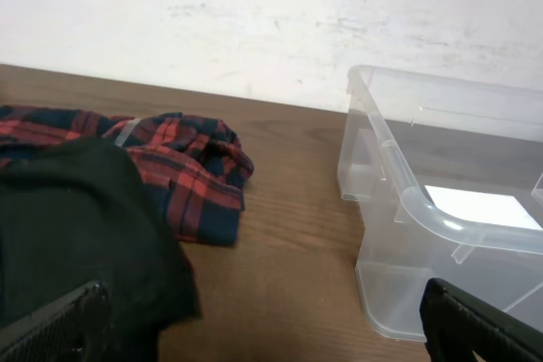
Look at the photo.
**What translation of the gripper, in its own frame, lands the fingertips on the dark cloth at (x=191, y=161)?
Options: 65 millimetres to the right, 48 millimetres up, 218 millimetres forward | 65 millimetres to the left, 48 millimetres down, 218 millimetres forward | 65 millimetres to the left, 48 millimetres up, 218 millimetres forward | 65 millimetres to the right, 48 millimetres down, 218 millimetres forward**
65 millimetres to the left, 48 millimetres down, 218 millimetres forward

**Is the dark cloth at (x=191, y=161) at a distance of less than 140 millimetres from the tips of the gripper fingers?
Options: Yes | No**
No

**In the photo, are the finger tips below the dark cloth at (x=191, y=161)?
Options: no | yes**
yes

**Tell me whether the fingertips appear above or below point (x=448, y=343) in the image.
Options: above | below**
above

